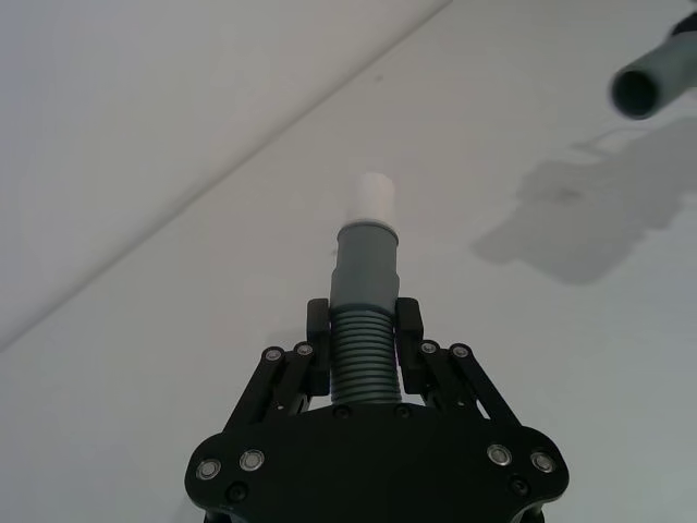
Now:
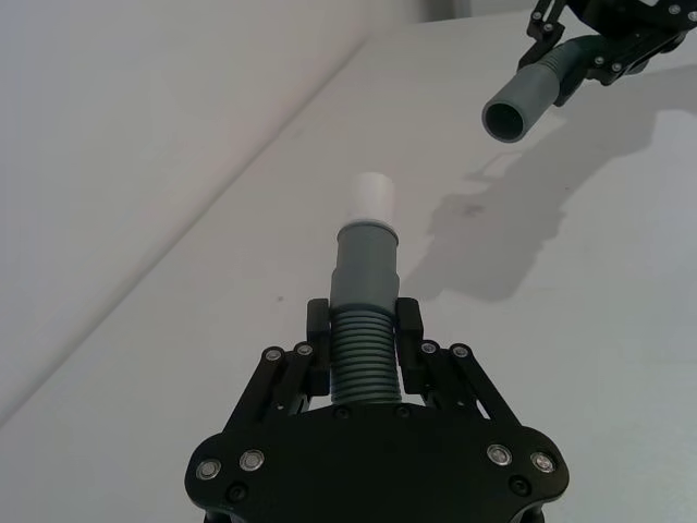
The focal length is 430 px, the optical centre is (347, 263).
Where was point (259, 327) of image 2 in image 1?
[311, 268]
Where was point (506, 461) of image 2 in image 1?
on the gripper
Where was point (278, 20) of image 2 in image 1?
out of view
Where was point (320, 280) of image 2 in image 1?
hidden
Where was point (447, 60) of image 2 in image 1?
[567, 13]
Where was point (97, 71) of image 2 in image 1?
out of view
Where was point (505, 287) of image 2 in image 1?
[603, 280]
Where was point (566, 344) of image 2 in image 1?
[672, 363]
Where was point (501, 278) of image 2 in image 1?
[599, 269]
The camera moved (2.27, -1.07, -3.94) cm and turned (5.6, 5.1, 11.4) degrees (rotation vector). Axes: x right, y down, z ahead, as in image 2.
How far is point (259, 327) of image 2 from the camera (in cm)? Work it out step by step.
In image 1: (311, 268)
Lens distortion: small
Without the rotation = (311, 268) rotated by (-5.6, -5.1, -11.4) degrees = (278, 321)
Parallax in x = 278 − 259 = 19 px
Pixels from centre = 278 − 347 = -69 px
Depth = (focal length × move right − pixels from centre × move ahead) ÷ parallax = (430 × 2.27 − (-69) × (-3.94)) ÷ 19 = (976.1 − 271.86) ÷ 19 = 704.24 ÷ 19 = 37.1 cm
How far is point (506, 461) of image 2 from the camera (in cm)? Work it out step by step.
In image 1: it moves with the camera, so can't triangulate
Estimated depth ≈ 10.6 cm
